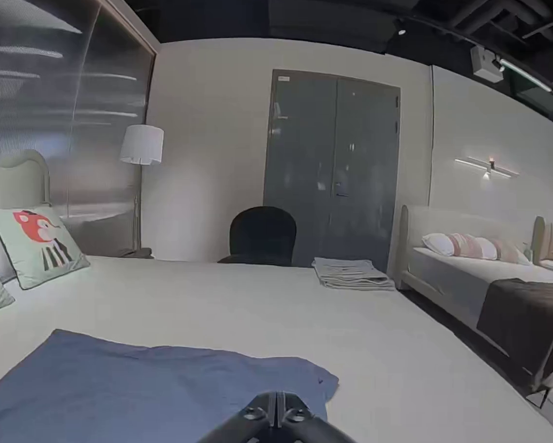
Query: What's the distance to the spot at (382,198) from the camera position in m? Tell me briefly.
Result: 2.90 m or so.
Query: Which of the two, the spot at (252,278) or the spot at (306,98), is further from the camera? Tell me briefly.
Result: The spot at (306,98), by depth.
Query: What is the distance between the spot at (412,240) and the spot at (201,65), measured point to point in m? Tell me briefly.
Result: Somewhere around 2.97 m.
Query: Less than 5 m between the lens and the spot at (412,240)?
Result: yes
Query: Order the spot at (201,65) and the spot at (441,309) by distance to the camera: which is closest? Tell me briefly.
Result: The spot at (441,309).
